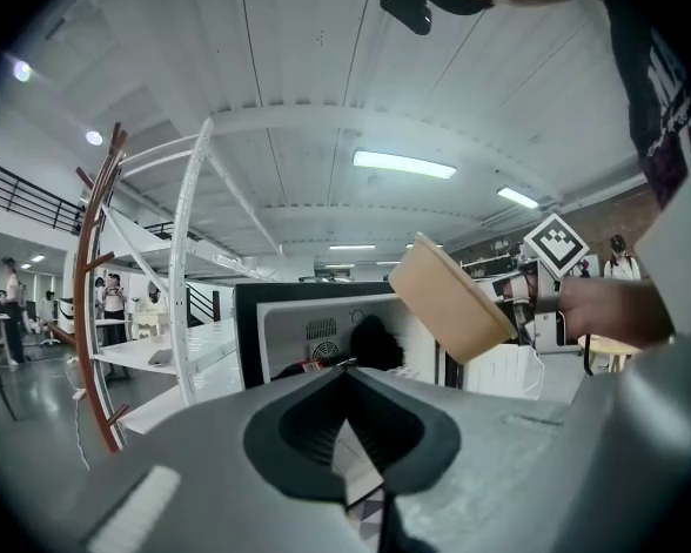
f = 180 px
range the container at 450,297 to the spot at 401,227 = 4.39 m
the spot at 343,343 camera depth = 0.47 m
the spot at 401,227 rearward offset from the spot at 281,156 = 2.29 m
